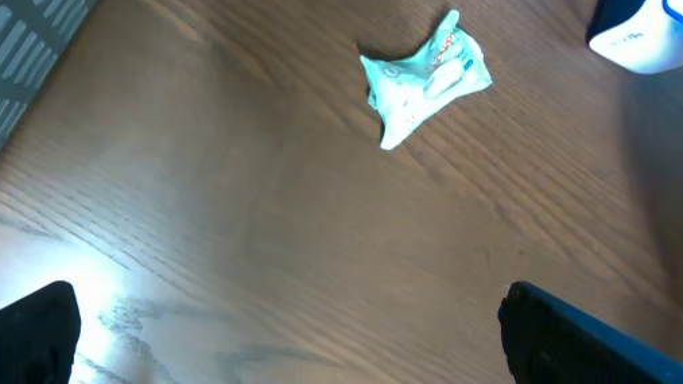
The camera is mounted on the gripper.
Along the tool's pointing axis, how far past the tip is the teal packet? Tell me briefly.
Around 28.0 cm forward.

Which way should I jog the tool to line it up with the teal packet, left or right? Tell me briefly.
From what I can see, right.

